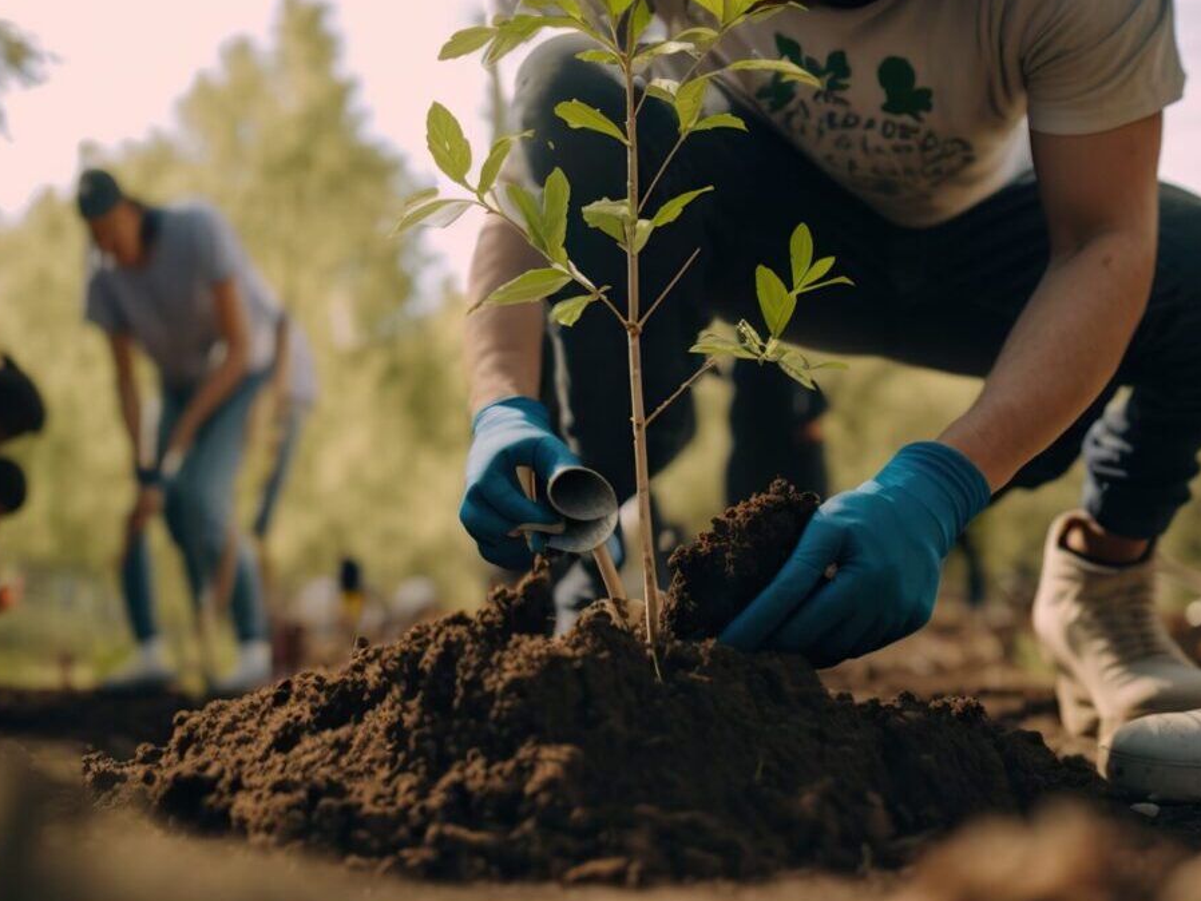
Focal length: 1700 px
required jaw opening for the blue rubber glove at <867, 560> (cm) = 10.4
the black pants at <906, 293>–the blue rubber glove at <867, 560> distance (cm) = 51.7
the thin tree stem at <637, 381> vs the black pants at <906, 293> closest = thin tree stem
